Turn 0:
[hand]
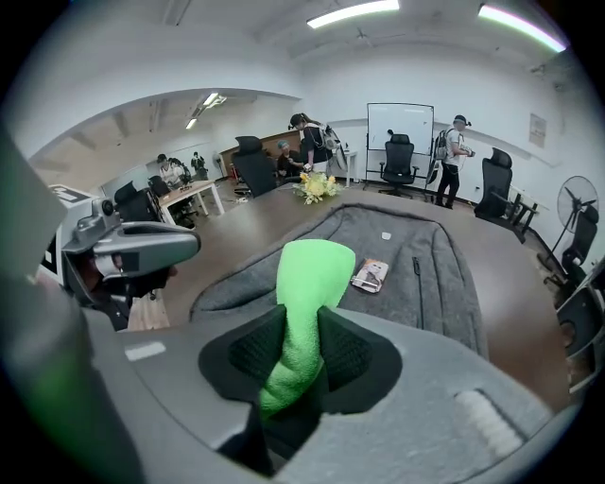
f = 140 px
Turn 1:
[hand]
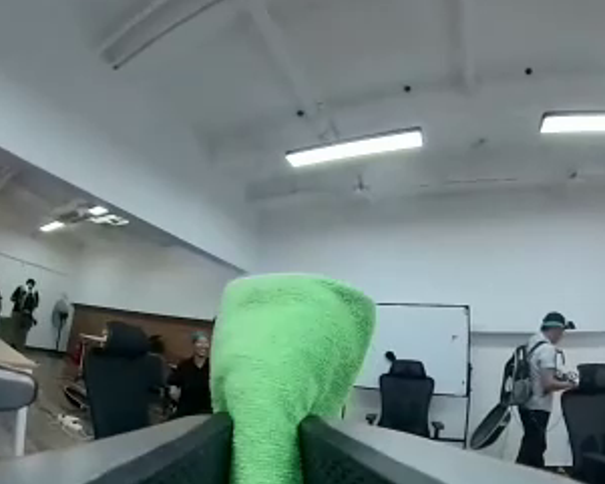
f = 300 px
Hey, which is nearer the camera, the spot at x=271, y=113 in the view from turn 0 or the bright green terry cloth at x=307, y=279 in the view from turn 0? Between the spot at x=271, y=113 in the view from turn 0 and the bright green terry cloth at x=307, y=279 in the view from turn 0, the lens is nearest to the bright green terry cloth at x=307, y=279 in the view from turn 0.
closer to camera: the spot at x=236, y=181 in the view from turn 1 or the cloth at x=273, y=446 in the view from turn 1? Out of the spot at x=236, y=181 in the view from turn 1 and the cloth at x=273, y=446 in the view from turn 1, closest to the camera is the cloth at x=273, y=446 in the view from turn 1.
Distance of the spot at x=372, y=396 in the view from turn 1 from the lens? Along the camera's viewing axis, the spot at x=372, y=396 in the view from turn 1 is 3.00 metres out.
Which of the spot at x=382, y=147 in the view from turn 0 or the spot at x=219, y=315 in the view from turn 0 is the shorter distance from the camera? In the comparison between the spot at x=382, y=147 in the view from turn 0 and the spot at x=219, y=315 in the view from turn 0, the closer to the camera is the spot at x=219, y=315 in the view from turn 0.
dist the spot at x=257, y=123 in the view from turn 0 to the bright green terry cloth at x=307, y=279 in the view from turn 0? Taking depth into account, the spot at x=257, y=123 in the view from turn 0 and the bright green terry cloth at x=307, y=279 in the view from turn 0 are 5.31 metres apart.
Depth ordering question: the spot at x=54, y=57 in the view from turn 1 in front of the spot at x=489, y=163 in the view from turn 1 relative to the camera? yes
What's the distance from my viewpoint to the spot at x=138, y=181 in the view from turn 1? The picture puts the spot at x=138, y=181 in the view from turn 1 at a depth of 2.54 metres.
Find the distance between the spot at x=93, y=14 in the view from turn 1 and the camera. Measured from the camera, the spot at x=93, y=14 in the view from turn 1 is 1.87 metres away.
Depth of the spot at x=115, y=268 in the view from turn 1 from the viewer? The z-distance from the camera to the spot at x=115, y=268 in the view from turn 1 is 5.44 metres.
